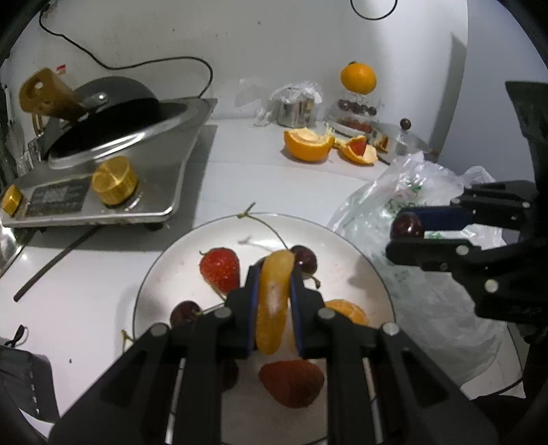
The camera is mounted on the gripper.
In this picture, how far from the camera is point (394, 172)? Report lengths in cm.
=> about 21.4cm
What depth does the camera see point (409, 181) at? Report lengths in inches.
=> about 8.7in
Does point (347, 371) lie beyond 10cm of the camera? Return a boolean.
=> false
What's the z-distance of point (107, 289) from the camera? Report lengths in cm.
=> about 14.6cm
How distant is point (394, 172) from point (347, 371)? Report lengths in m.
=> about 0.230m
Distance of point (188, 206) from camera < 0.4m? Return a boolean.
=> true
